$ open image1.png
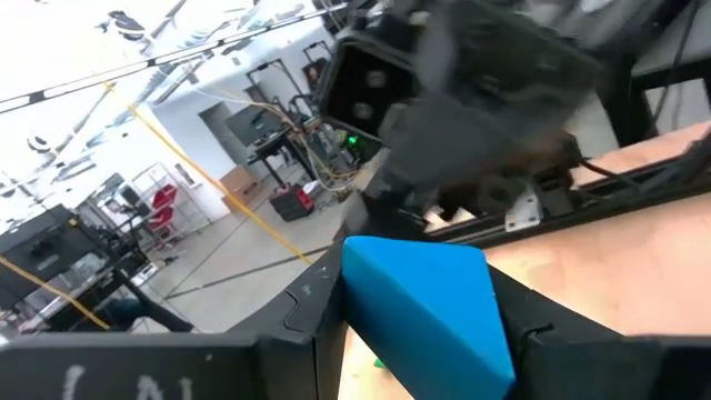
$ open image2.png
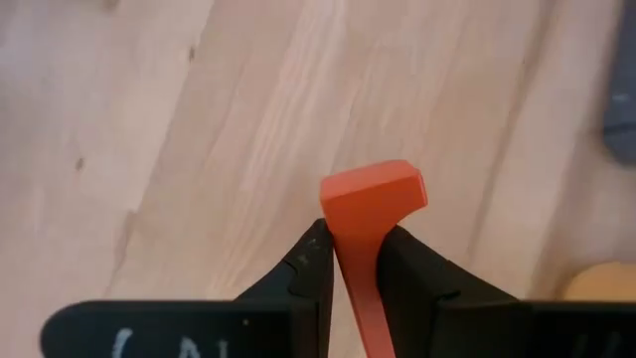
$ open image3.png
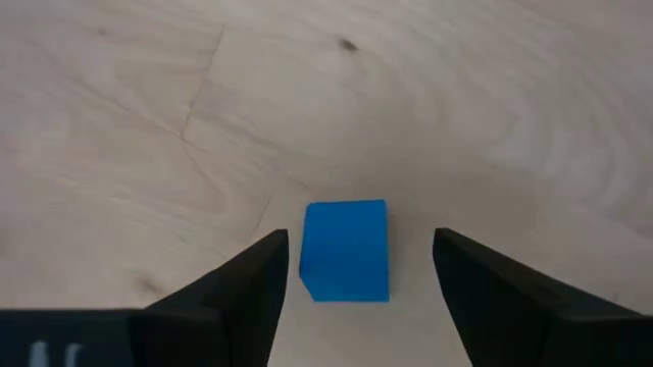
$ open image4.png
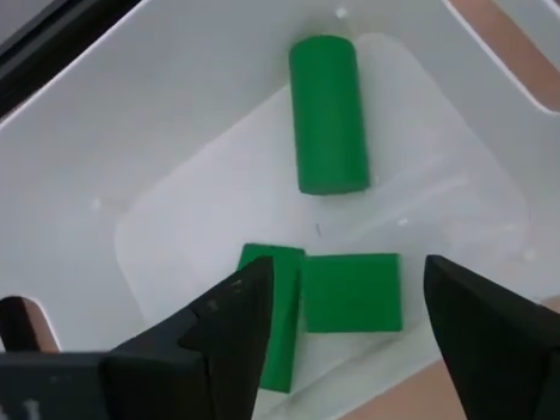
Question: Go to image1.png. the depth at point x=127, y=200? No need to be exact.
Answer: Estimated at 15 feet.

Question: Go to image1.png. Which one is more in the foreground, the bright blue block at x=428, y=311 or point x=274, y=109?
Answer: the bright blue block at x=428, y=311

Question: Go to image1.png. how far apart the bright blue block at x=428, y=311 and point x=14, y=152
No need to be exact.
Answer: About 17 feet, straight-line.

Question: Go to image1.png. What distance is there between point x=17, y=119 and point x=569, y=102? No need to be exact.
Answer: 17 feet or so.

